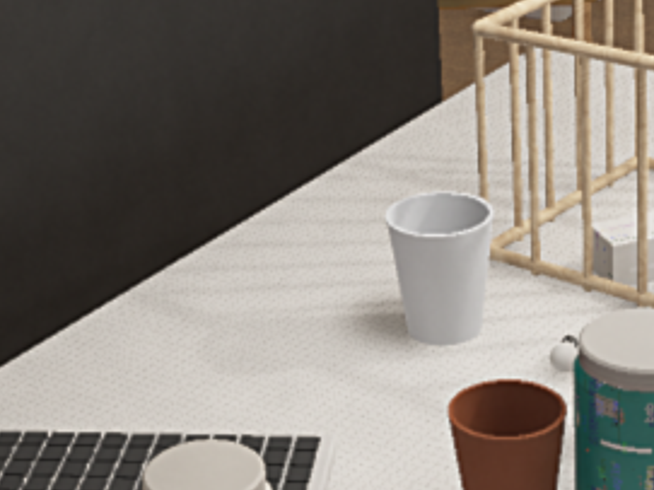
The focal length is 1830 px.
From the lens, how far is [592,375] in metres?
1.08

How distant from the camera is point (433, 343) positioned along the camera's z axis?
4.514 ft

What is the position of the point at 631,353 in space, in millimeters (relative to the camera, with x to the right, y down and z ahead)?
(177, 63, 1075)

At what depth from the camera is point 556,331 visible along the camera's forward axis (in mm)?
1383

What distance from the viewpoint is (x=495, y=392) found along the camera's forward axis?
1.15 m

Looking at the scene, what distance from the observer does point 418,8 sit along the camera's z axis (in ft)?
6.62

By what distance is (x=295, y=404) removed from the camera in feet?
4.30

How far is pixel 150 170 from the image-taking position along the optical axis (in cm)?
169.9

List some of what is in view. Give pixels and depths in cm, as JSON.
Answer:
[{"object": "keyboard", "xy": [66, 488], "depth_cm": 119.7}, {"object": "cup", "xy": [442, 264], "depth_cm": 133.6}, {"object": "jar", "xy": [647, 435], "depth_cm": 107.0}]

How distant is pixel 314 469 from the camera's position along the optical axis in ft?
3.95
